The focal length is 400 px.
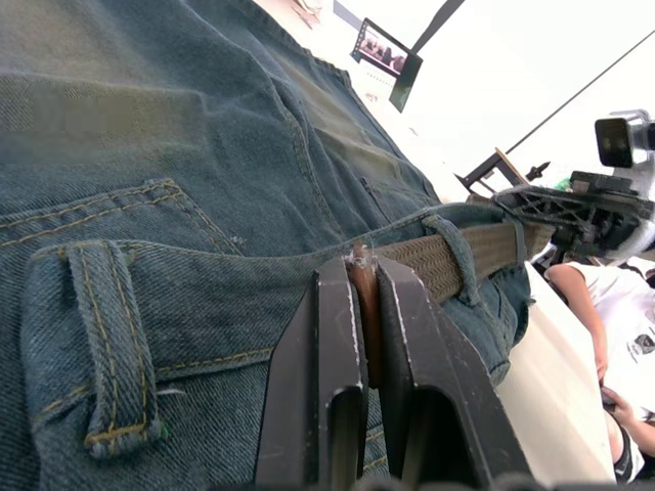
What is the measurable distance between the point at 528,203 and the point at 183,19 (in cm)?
26.7

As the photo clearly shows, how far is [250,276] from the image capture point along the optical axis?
0.476 ft

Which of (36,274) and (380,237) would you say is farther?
(380,237)

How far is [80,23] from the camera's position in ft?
0.651

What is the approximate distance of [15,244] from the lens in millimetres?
101

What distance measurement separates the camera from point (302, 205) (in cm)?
22.0

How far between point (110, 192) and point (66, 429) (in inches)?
3.19

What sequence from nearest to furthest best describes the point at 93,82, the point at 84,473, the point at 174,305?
the point at 84,473, the point at 174,305, the point at 93,82

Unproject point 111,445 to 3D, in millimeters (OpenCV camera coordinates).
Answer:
(-44, 44, 83)

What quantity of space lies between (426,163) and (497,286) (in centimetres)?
33.0

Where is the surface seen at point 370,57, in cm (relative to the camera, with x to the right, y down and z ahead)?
(11.8, -44.0, 99.1)

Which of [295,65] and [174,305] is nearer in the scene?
[174,305]

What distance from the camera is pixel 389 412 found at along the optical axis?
6.9cm

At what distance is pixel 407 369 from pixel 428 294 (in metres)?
0.019

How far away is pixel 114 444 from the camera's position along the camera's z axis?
83 mm

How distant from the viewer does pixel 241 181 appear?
0.641ft

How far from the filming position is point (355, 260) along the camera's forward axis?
0.092 meters

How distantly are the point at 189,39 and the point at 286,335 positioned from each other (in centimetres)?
24.3

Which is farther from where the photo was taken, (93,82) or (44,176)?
(93,82)

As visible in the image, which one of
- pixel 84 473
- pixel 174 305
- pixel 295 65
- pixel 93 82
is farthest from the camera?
pixel 295 65

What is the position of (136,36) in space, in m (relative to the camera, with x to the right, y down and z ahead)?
(-0.103, -0.111, 0.222)

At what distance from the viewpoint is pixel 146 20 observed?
23.9 cm

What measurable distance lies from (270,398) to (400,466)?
0.026m
